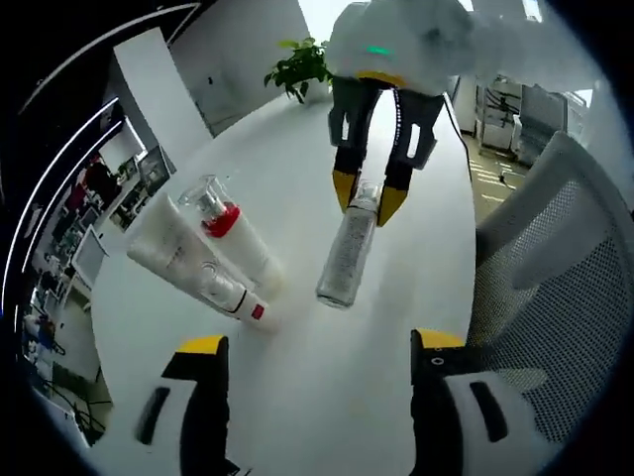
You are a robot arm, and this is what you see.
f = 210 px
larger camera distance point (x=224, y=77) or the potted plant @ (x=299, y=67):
point (x=224, y=77)
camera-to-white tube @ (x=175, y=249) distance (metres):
0.145
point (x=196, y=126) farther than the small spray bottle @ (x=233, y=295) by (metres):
2.008
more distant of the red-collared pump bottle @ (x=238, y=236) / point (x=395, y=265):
point (x=395, y=265)
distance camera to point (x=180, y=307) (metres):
0.293
